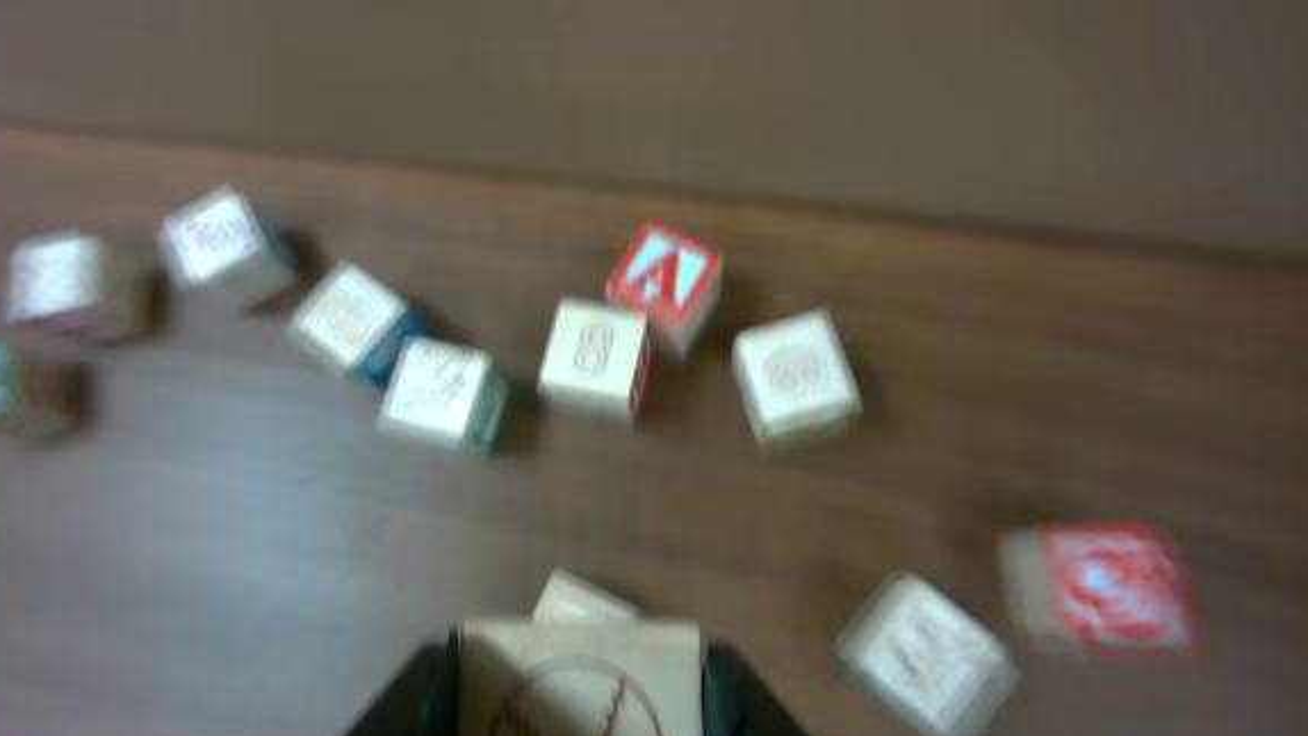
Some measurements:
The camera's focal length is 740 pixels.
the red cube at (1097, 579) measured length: 5.5 cm
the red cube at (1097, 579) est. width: 3.6 cm
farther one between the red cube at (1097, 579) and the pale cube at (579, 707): the red cube
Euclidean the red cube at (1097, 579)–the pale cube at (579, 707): 18.6 cm
